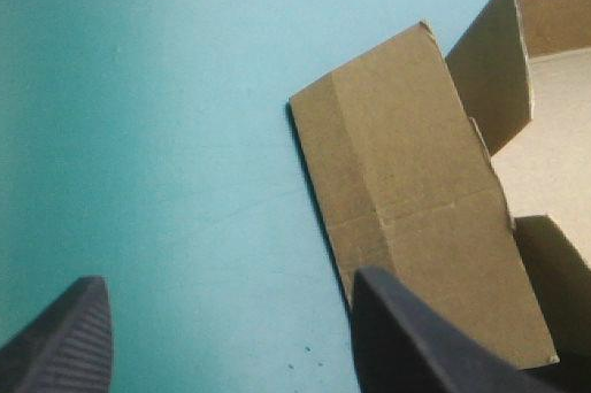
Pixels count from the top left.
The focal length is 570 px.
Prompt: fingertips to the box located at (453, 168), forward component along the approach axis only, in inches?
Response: 6.4 inches

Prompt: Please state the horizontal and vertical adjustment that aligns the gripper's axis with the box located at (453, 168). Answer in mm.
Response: right: 113 millimetres; down: 30 millimetres

